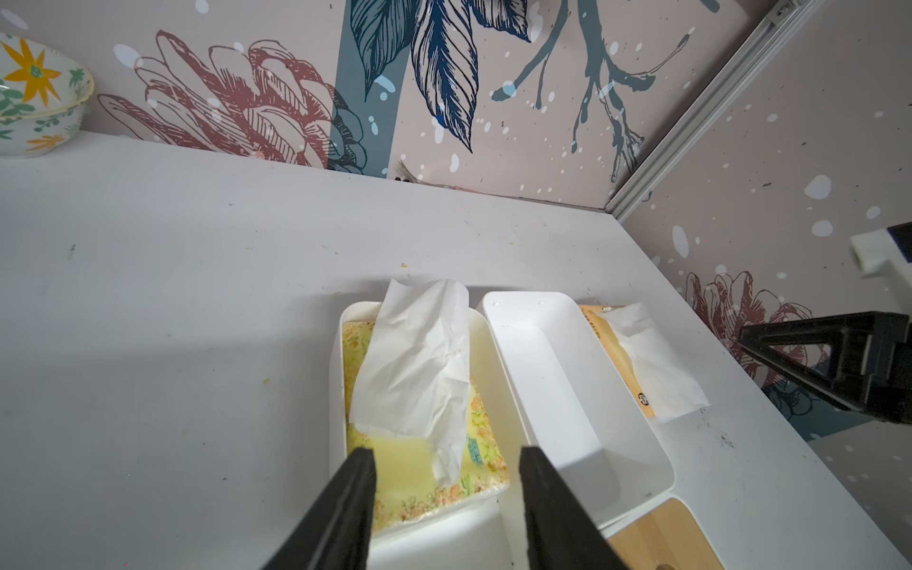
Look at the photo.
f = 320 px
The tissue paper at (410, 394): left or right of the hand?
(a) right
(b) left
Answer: (b) left
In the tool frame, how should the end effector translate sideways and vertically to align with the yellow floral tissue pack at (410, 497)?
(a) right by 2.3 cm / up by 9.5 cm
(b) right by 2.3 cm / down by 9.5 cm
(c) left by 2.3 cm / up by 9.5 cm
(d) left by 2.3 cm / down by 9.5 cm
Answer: (d) left by 2.3 cm / down by 9.5 cm
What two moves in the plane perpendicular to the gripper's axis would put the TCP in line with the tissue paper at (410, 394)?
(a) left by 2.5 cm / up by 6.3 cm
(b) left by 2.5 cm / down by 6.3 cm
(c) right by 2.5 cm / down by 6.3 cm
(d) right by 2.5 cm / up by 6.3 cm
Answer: (b) left by 2.5 cm / down by 6.3 cm
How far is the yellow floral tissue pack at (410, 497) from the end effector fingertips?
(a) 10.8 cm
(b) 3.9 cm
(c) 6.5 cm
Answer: (a) 10.8 cm
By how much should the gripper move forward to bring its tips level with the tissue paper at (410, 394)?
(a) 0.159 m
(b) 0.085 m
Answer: (b) 0.085 m
